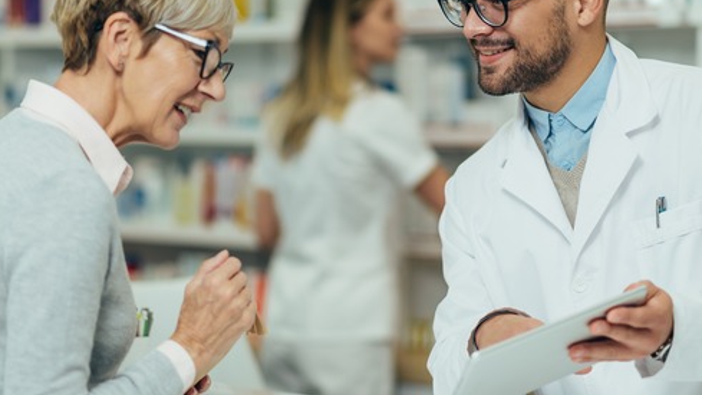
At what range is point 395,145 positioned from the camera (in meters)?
4.17

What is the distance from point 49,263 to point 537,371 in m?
0.67

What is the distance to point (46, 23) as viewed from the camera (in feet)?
18.1

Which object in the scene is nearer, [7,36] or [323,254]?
[323,254]

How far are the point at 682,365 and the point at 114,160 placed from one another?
88cm

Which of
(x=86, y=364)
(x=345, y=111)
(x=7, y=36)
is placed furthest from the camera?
(x=7, y=36)

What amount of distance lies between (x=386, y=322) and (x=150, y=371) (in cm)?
246

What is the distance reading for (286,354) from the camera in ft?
14.2

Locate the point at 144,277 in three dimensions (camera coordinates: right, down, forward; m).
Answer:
(-0.86, 0.33, 5.47)

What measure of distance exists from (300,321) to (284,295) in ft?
0.35

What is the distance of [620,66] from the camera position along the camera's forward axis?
2.25 m

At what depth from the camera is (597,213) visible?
2147mm

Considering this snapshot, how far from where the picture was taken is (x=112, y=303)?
186 cm

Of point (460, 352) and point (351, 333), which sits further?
point (351, 333)

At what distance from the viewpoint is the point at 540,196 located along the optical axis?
221cm

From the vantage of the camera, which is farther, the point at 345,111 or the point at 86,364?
the point at 345,111

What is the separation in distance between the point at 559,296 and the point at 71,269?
0.86 m

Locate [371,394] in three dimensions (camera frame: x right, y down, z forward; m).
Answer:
(0.06, 0.63, 4.25)

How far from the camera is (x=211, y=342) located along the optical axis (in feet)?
6.31

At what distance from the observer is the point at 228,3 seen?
2.01 m

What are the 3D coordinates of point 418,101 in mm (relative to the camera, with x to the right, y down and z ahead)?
(236, -337, 4602)

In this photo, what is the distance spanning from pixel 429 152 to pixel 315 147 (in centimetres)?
37

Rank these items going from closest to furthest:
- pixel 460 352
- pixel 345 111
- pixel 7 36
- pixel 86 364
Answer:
pixel 86 364 < pixel 460 352 < pixel 345 111 < pixel 7 36
